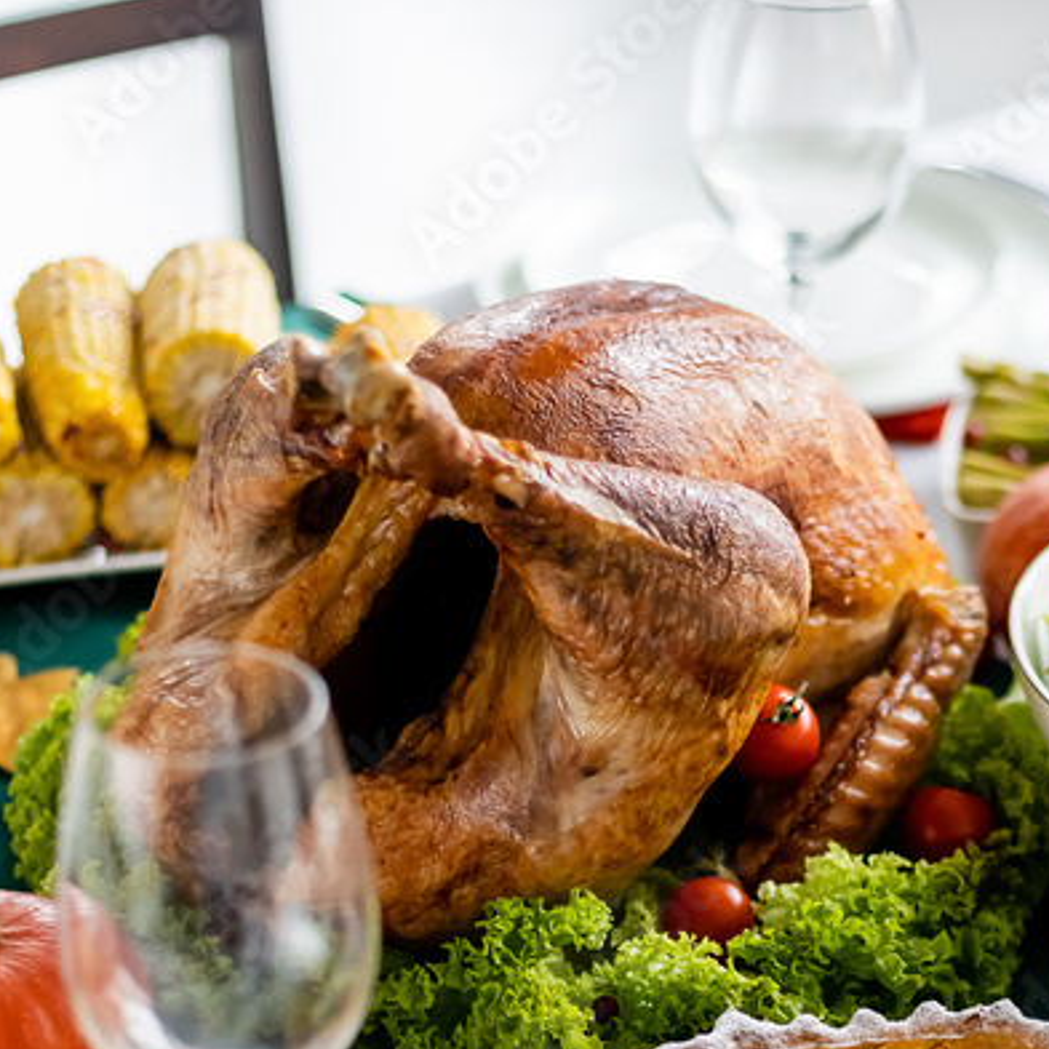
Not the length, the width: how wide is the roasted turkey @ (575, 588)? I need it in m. Probably around 0.260 meters.
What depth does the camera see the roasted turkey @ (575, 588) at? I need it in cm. Around 118.7 centimeters.
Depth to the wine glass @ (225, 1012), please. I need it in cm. It's roughly 96.0 centimeters from the lens.
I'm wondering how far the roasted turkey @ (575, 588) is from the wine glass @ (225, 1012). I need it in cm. My estimate is 27.2 centimeters.
